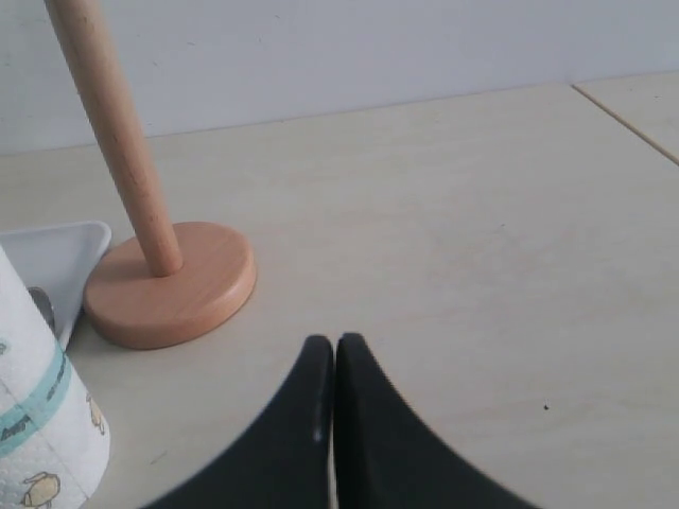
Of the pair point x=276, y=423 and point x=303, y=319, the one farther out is point x=303, y=319.
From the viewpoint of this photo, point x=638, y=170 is 49.8 centimeters away.
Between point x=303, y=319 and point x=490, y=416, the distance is 14.0 centimeters.
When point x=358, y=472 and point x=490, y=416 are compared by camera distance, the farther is point x=490, y=416.
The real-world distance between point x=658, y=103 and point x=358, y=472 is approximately 68.3 centimeters.
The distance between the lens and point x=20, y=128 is 64.1 centimeters.
